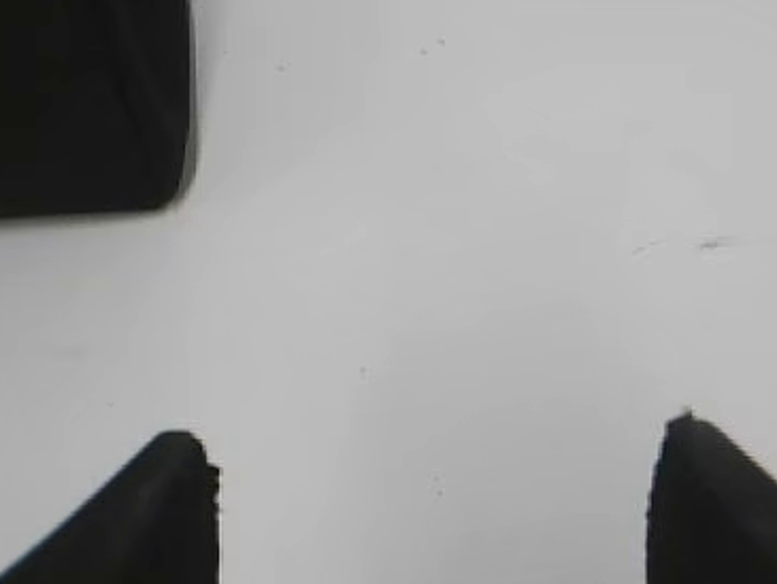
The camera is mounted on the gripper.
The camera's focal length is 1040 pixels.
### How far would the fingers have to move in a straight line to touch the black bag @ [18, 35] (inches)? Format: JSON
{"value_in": 10.7}

